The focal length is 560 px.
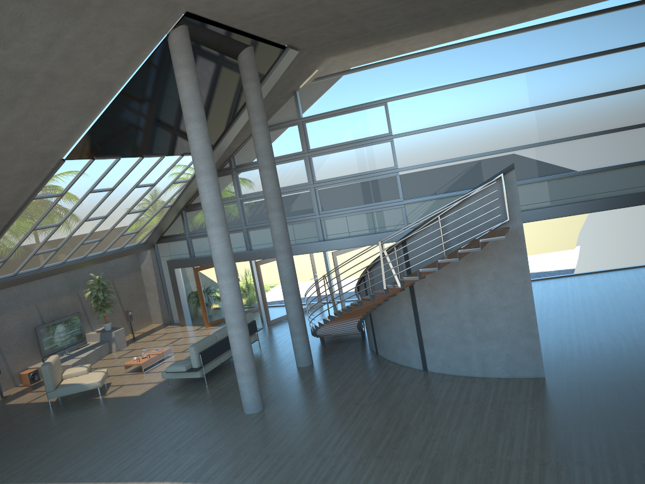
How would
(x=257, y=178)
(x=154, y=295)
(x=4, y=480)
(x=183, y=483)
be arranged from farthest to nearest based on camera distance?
(x=154, y=295)
(x=257, y=178)
(x=4, y=480)
(x=183, y=483)

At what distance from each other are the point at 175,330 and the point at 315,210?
6.53 metres

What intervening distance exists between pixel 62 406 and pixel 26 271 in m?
3.86

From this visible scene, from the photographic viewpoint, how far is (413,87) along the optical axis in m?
14.5

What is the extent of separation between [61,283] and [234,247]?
207 inches

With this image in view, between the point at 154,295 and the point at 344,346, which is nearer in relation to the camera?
the point at 344,346

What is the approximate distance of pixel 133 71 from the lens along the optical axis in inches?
389

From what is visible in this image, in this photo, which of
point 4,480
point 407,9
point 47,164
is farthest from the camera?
point 407,9

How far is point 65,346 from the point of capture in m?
16.2

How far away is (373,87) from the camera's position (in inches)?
584

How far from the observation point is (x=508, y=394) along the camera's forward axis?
29.7ft

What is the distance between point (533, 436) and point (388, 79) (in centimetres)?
999

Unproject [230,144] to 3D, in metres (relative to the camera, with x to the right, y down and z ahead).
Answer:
(-2.62, -2.79, 15.89)

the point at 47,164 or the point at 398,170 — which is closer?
the point at 47,164

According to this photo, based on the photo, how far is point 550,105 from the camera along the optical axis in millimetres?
13783

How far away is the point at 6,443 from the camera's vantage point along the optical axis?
11.0 metres

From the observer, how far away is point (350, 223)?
15628 mm

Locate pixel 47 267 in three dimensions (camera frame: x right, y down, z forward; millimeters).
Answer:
(-7377, 684, 14988)

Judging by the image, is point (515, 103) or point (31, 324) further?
point (31, 324)

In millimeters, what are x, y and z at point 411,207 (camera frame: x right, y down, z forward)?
(2395, -922, 15009)

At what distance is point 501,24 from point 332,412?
36.1 feet

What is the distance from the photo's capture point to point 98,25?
829 cm

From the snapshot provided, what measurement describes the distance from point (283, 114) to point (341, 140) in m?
1.90
